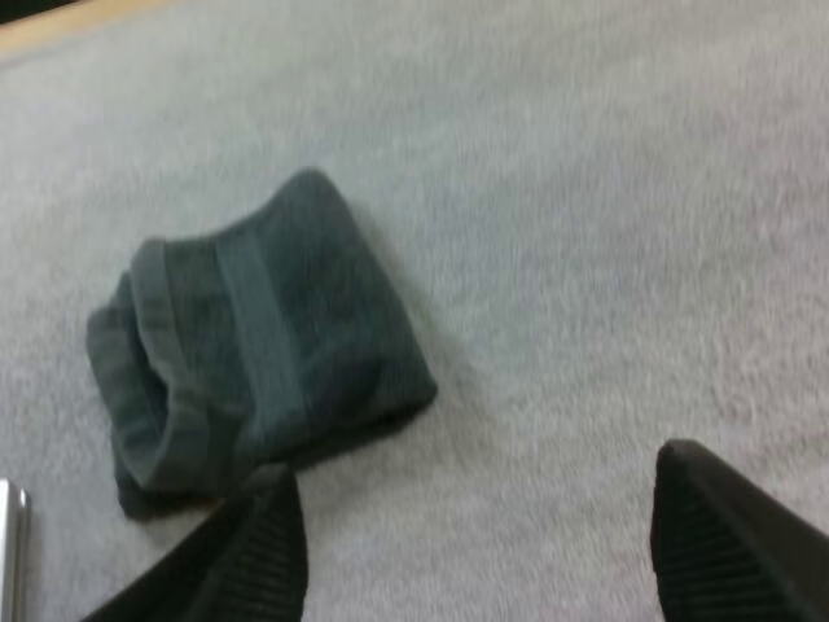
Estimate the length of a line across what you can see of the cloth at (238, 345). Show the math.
Actual span ≈ 13.6 cm
Edge pixels: (105, 403), (388, 282)
Span in the image = √((388 - 105)² + (403 - 282)²) = 308 px
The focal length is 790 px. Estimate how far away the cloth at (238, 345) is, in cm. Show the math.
Distance from the camera = focal length × actual span / span in the image = 790 × 13.6 / 308 = 34.9 cm
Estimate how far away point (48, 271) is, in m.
0.442
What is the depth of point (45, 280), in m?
0.438
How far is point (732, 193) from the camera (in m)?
0.402
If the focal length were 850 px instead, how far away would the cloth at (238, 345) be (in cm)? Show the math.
Distance from the camera = focal length × actual span / span in the image = 850 × 13.6 / 308 = 37.5 cm
